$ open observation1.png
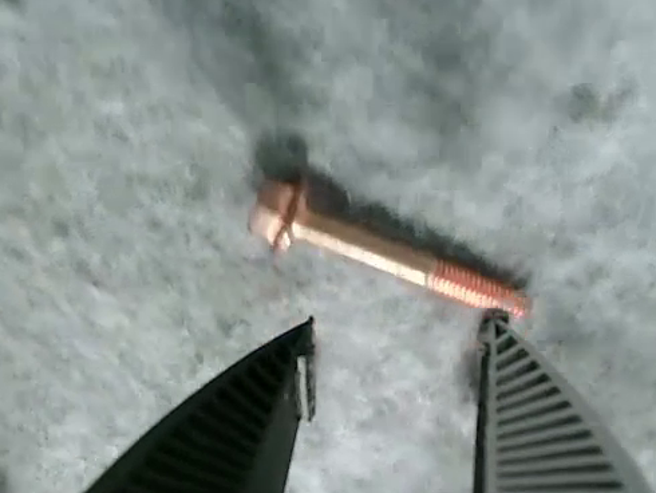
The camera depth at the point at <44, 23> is 153 mm.
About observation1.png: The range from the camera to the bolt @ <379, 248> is 164 mm.
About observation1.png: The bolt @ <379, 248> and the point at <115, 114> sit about 78 mm from each other.
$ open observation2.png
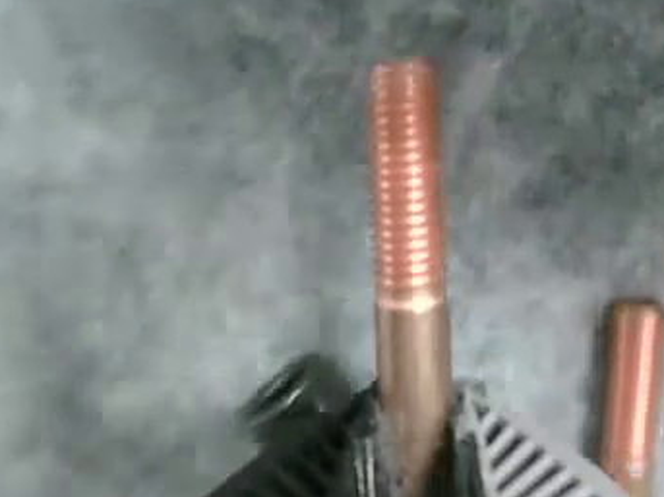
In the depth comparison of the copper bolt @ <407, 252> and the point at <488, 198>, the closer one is the copper bolt @ <407, 252>.
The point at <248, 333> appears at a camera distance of 172 mm.
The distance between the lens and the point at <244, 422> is 179 mm.
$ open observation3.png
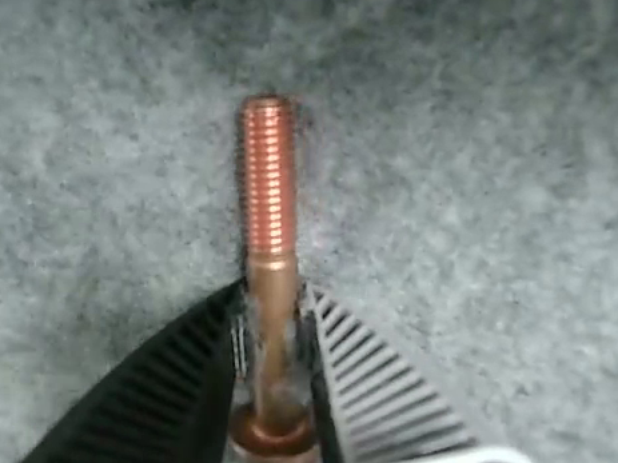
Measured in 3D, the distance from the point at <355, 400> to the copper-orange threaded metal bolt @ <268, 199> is 41 mm.
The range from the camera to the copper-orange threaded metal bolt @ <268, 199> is 114 mm.
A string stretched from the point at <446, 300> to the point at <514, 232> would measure 19 mm.
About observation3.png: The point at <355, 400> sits 94 mm from the camera.
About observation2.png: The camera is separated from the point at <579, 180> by 149 mm.
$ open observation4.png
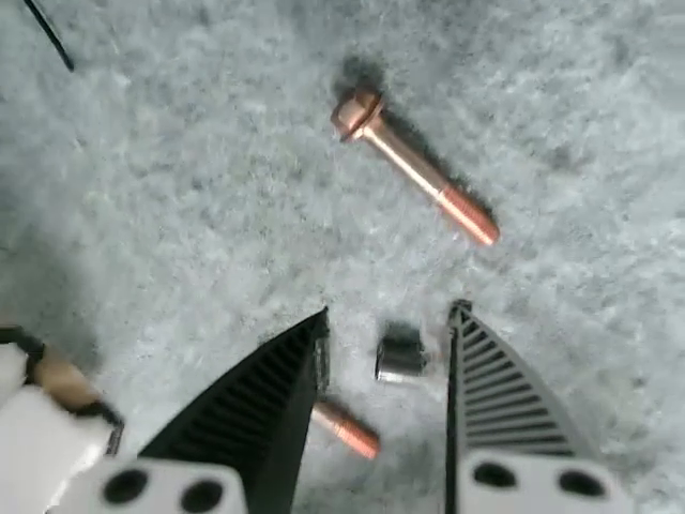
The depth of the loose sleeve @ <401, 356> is 212 mm.
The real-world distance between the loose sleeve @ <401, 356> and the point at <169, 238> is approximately 115 mm.
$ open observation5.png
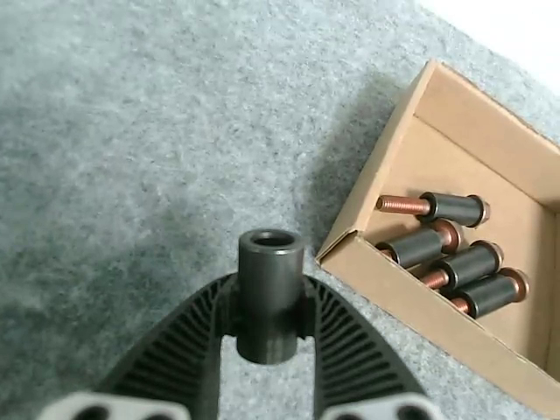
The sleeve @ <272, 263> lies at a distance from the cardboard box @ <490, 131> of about 225 mm.
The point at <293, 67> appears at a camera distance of 260 mm.
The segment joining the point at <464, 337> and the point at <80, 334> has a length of 162 mm.
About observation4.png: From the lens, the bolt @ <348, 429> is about 241 mm away.
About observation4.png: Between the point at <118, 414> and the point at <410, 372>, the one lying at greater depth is the point at <118, 414>.
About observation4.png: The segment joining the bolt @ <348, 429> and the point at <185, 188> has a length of 139 mm.
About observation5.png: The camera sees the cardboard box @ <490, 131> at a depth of 268 mm.
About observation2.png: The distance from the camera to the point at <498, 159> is 151 mm.
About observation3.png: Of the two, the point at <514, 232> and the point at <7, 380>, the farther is the point at <7, 380>.
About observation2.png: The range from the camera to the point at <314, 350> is 171 mm.
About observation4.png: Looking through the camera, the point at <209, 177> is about 198 mm away.
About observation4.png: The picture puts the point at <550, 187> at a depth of 185 mm.
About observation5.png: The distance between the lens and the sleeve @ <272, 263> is 106 mm.
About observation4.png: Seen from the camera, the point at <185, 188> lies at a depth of 201 mm.
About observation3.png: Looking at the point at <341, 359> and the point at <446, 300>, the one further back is the point at <446, 300>.
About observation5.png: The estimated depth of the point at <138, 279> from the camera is 162 mm.
